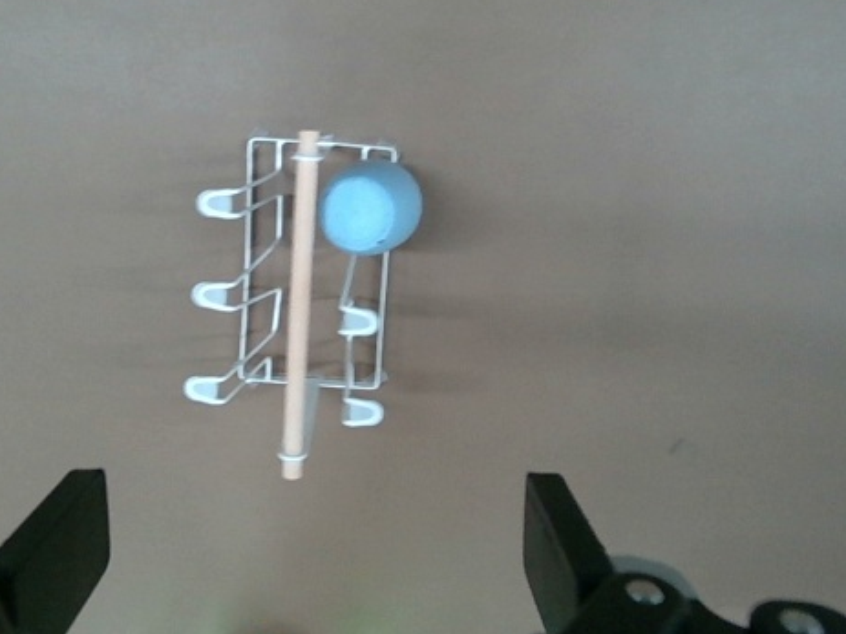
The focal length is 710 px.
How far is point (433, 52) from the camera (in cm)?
62.1
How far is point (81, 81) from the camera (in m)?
0.63
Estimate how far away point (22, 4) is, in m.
0.62
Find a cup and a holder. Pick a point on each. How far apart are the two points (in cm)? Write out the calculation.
Cup: at (371, 207), depth ≈ 48.8 cm
Holder: at (300, 313), depth ≈ 48.8 cm
Difference across the image ≈ 8.8 cm
Depth difference = 48.8 − 48.8 = 0.0 cm
Distance = √(difference across the image² + depth difference²) = √(8.8² + 0.0²) = 8.8 cm
